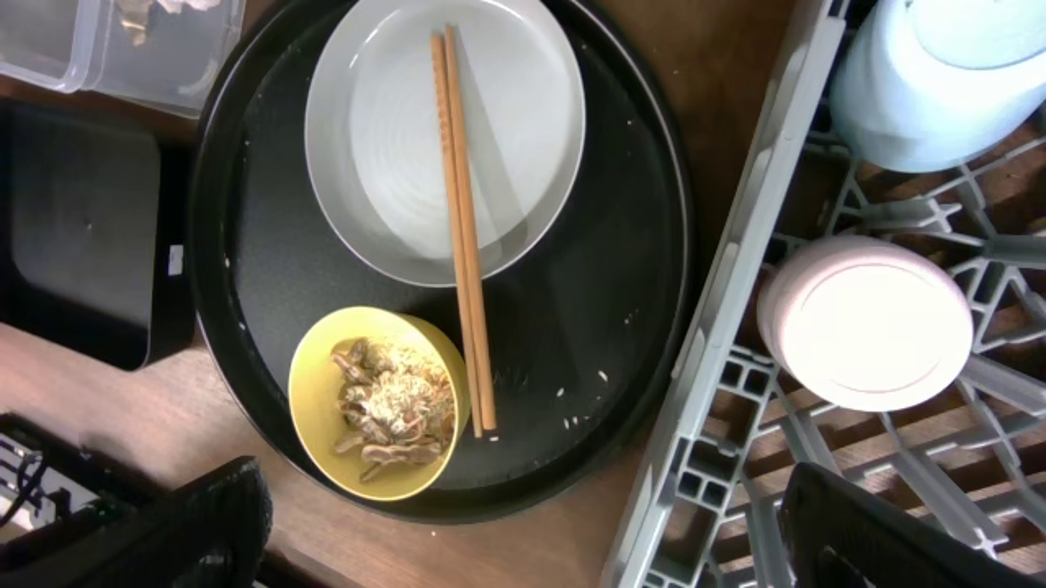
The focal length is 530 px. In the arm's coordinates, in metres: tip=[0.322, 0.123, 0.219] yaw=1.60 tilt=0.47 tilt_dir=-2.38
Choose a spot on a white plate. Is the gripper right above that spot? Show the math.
White plate: at (371, 124)
Spot straight below the gripper: (644, 322)
Error right in the picture ≈ -0.180 m
Error up in the picture ≈ 0.122 m
Picture right, in the arm's axes = (cos(yaw), sin(yaw)) = (cos(1.60), sin(1.60)) = (-0.029, 1.000)
Picture up, in the arm's axes = (-sin(yaw), cos(yaw)) = (-1.000, -0.029)
Move = error right * picture right + error up * picture up = -0.180 * (-0.029, 1.000) + 0.122 * (-1.000, -0.029) = (-0.117, -0.184) m
New position = tip + move = (0.322, 0.123) + (-0.117, -0.184) = (0.205, -0.061) m
Distance to move = sqrt((-0.117)^2 + (-0.184)^2) = 0.218 m
Lined up (within 0.02 m)? 0.218 >= 0.02, so no
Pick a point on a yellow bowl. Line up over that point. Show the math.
Yellow bowl: at (362, 320)
Spot straight below the gripper: (644, 322)
Error right in the picture ≈ -0.170 m
Error up in the picture ≈ -0.004 m
Picture right, in the arm's axes = (cos(yaw), sin(yaw)) = (cos(1.60), sin(1.60)) = (-0.029, 1.000)
Picture up, in the arm's axes = (-sin(yaw), cos(yaw)) = (-1.000, -0.029)
Move = error right * picture right + error up * picture up = -0.170 * (-0.029, 1.000) + (-0.004) * (-1.000, -0.029) = (0.009, -0.170) m
New position = tip + move = (0.322, 0.123) + (0.009, -0.170) = (0.331, -0.047) m
Distance to move = sqrt(0.009^2 + (-0.170)^2) = 0.170 m
Lined up already (within 0.02 m)? 0.170 >= 0.02, so no
